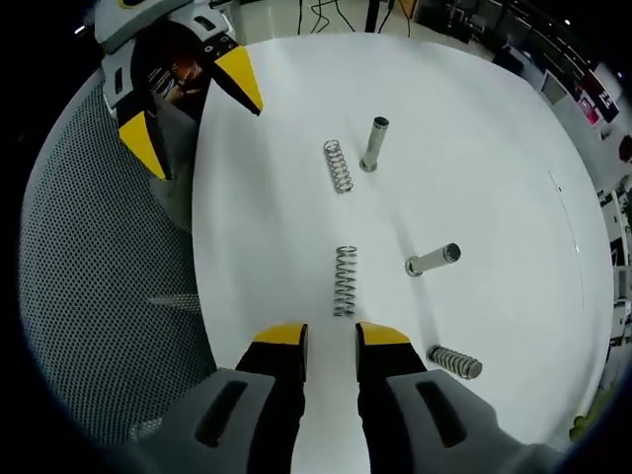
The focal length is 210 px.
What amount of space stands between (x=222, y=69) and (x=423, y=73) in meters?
0.35

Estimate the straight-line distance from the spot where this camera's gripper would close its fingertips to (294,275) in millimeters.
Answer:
51

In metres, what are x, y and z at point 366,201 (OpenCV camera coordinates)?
(0.037, -0.028, 0.175)

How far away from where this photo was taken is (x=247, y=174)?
0.18 m

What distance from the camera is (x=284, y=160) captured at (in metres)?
0.19

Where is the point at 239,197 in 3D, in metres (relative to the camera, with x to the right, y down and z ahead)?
(-0.077, -0.033, 0.178)

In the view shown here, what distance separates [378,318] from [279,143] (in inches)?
7.29

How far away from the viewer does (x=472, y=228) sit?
16.9cm

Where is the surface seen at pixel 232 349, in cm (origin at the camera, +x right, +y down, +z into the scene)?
(-7.3, 9.2, 13.8)

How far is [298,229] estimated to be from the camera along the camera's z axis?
168 mm

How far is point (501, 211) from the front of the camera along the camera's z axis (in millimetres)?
176

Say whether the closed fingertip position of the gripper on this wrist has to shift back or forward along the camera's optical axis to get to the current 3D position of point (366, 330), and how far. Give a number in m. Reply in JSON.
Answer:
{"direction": "back", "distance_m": 0.035}

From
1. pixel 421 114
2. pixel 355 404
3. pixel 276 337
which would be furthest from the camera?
pixel 421 114

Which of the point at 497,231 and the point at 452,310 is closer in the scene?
the point at 452,310

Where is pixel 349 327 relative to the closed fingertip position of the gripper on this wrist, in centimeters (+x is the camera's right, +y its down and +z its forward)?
(1.5, 0.7, 1.9)

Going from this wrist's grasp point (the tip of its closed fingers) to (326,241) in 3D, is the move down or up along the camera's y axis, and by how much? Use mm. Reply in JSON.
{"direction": "up", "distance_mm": 56}

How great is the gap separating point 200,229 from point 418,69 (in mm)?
419

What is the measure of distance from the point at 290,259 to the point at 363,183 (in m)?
0.09

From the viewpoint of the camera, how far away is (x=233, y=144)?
0.20m

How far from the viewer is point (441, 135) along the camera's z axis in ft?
0.67

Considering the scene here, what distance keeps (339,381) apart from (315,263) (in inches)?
3.79

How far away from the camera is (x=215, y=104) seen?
225 millimetres

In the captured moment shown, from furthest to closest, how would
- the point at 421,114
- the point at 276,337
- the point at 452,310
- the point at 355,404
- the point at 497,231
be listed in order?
the point at 421,114 > the point at 497,231 > the point at 452,310 > the point at 355,404 > the point at 276,337

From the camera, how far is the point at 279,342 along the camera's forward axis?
0.282 feet

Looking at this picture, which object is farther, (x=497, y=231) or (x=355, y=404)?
(x=497, y=231)

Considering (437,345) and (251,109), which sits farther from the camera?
(437,345)

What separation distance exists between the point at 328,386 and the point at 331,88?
32.4 centimetres
